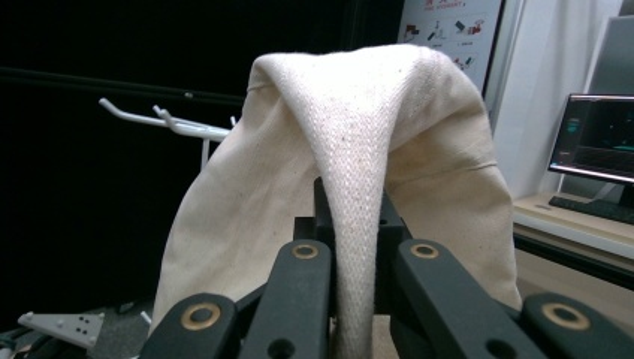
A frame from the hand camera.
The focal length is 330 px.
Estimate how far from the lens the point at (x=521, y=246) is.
The camera is 98.0 cm from the point at (x=521, y=246).
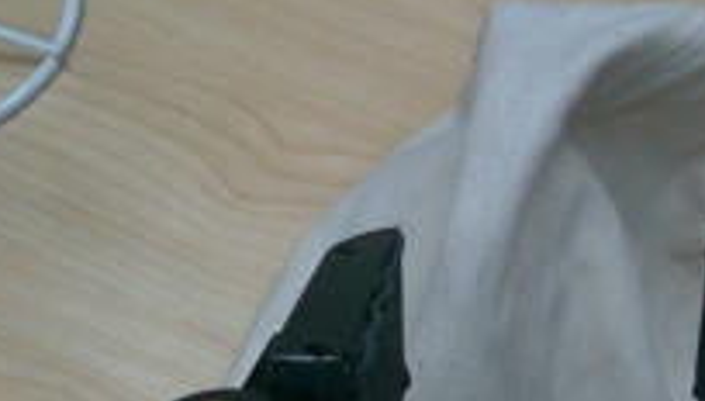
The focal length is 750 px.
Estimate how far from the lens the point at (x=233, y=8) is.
The camera is 33.4 cm from the point at (x=233, y=8).
